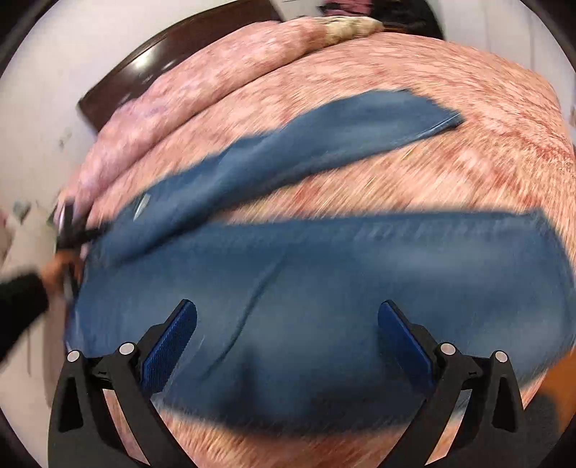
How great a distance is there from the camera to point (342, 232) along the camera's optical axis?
191mm

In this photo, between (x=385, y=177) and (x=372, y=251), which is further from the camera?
(x=385, y=177)

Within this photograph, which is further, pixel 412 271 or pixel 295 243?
pixel 295 243

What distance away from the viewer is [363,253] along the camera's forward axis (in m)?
0.171

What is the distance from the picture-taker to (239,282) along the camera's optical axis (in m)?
0.202

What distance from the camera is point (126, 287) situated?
264 millimetres

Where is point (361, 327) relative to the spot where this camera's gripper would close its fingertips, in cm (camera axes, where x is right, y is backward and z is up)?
(5.0, -1.3, -2.4)

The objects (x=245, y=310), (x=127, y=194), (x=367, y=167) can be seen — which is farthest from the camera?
(x=127, y=194)

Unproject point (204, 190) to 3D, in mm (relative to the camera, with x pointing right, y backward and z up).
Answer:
(-106, -261, 63)

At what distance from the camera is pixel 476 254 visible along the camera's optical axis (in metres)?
0.130

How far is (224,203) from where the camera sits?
258mm

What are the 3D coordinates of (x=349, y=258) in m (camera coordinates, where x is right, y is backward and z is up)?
(0.049, -0.173, -0.014)

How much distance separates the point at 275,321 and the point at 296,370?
43 millimetres

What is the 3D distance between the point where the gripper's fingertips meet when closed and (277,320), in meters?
0.048

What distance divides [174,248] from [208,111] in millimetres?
539

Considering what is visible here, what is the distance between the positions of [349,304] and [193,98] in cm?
79.6

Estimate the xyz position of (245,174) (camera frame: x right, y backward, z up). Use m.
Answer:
(-0.050, -0.247, 0.077)

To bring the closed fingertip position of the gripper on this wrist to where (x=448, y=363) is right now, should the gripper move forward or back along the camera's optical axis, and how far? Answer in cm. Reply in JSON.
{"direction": "back", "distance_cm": 7.5}

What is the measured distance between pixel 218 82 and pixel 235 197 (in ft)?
2.108

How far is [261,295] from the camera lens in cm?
18.6

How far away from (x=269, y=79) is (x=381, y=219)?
65.7 centimetres

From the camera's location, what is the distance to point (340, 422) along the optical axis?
10.7 cm

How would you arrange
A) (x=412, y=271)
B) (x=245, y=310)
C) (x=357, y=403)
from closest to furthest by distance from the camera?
(x=357, y=403) → (x=412, y=271) → (x=245, y=310)

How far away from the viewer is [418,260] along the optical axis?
5.84 inches

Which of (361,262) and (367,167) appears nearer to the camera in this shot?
(361,262)

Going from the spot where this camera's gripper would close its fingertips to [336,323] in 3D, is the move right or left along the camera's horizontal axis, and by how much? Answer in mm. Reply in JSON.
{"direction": "right", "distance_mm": 33}

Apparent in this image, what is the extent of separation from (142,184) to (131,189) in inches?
2.54
